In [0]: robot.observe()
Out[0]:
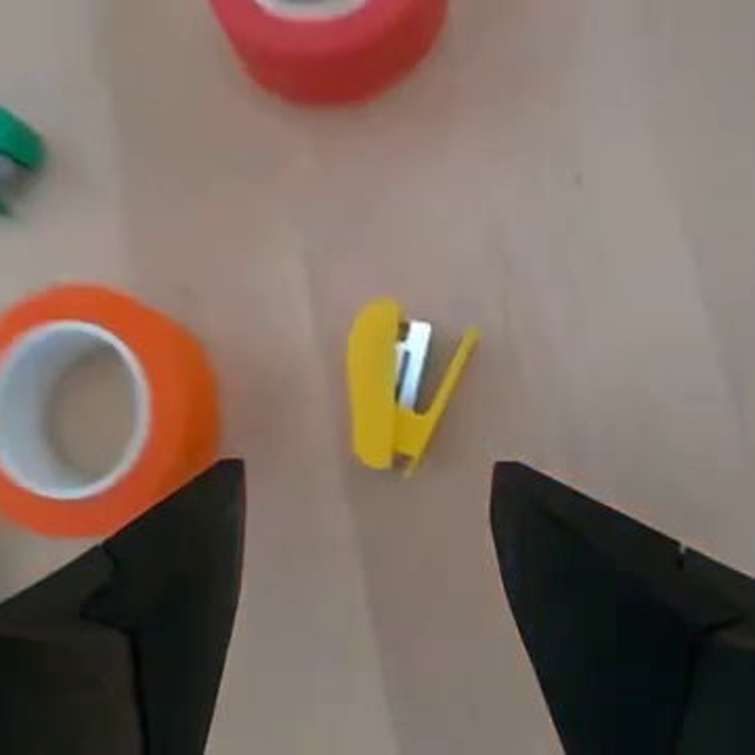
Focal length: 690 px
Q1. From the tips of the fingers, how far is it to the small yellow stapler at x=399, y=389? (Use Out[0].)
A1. My estimate: 0.053 meters.

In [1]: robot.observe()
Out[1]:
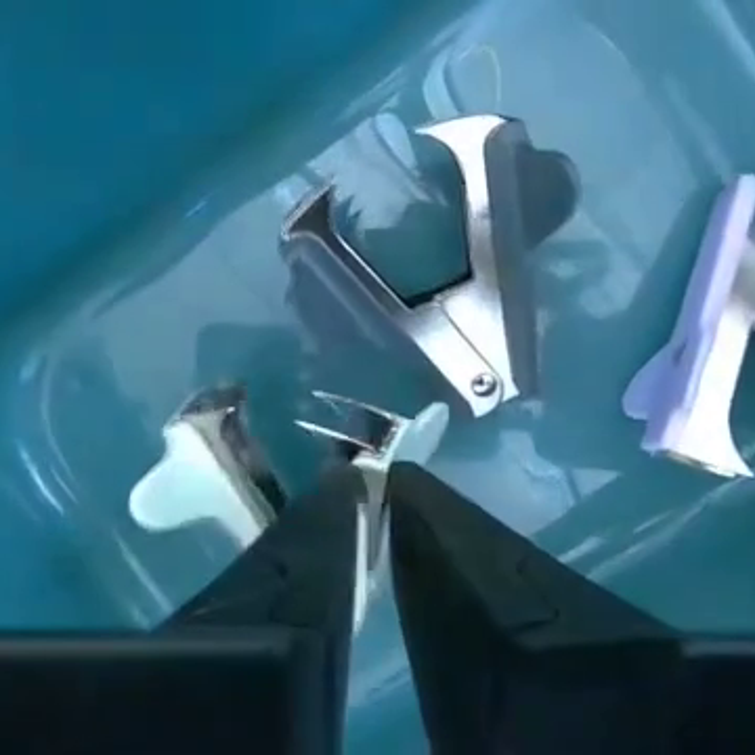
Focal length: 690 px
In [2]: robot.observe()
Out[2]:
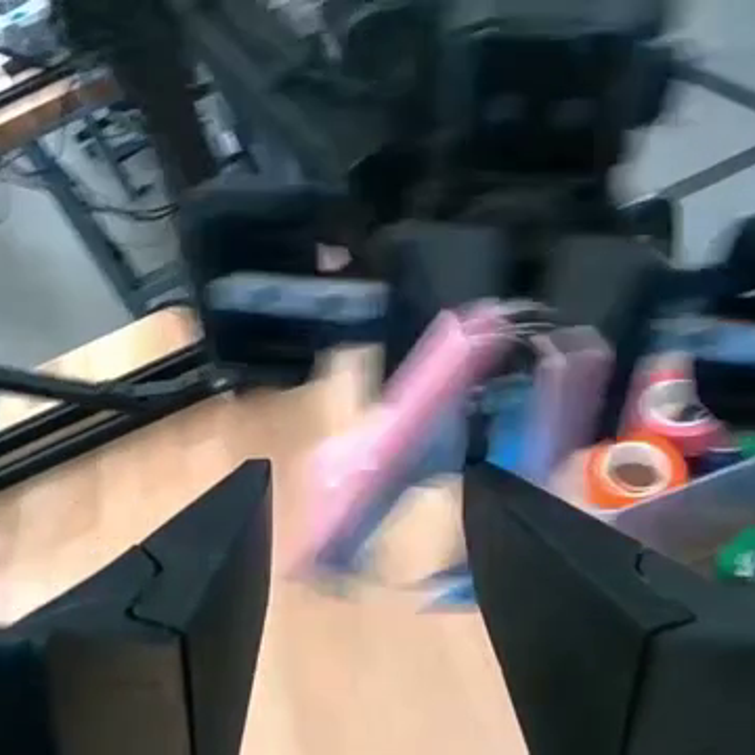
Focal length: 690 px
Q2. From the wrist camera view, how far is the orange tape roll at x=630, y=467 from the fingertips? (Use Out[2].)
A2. 0.436 meters.

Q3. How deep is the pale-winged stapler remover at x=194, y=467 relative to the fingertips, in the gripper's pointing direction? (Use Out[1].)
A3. 0.021 meters in the pointing direction.

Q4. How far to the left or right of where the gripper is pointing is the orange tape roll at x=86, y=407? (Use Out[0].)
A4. 0.072 meters left to line up with the orange tape roll at x=86, y=407.

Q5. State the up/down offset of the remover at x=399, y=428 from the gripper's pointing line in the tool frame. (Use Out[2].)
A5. 0.011 meters up in the tool frame.

